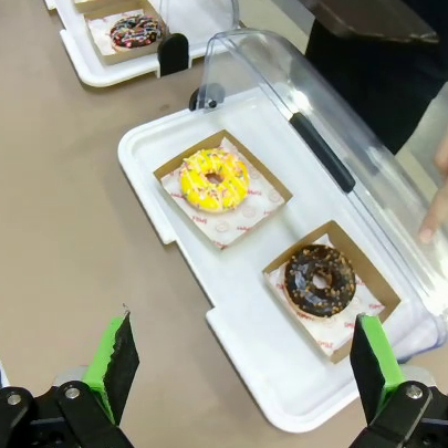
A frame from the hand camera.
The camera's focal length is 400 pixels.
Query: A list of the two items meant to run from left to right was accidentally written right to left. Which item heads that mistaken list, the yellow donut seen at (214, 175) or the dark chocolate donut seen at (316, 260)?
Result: The dark chocolate donut
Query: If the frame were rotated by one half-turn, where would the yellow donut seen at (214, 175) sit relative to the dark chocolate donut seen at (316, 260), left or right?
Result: Right
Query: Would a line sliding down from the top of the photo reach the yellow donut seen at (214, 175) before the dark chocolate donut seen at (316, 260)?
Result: Yes
